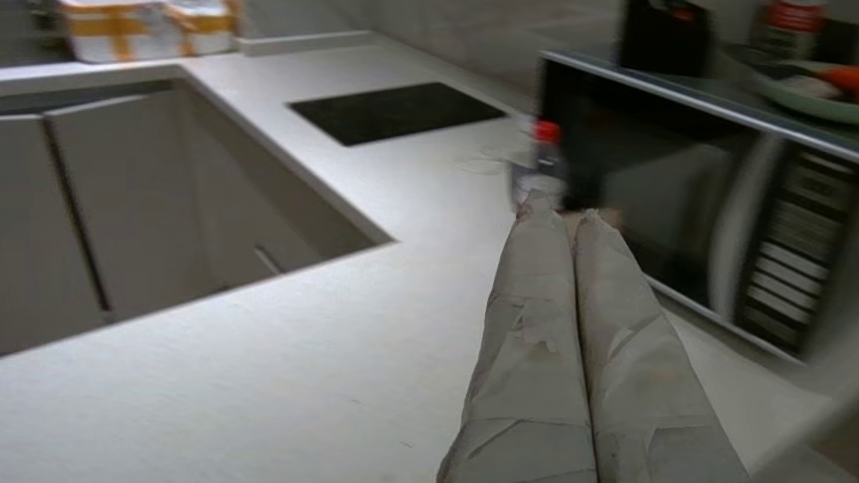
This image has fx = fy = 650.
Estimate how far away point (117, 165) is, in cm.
169.8
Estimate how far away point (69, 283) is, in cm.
175.8
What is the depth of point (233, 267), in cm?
193.6
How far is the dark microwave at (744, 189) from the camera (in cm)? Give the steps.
Actual span ≈ 29.0 cm
Edges: (724, 325), (759, 97)
Span in the image = √((759 − 724)² + (325 − 97)²) = 231 px
Distance = focal length × actual span ÷ span in the image = 650 × 29.0 ÷ 231 = 81.6 cm
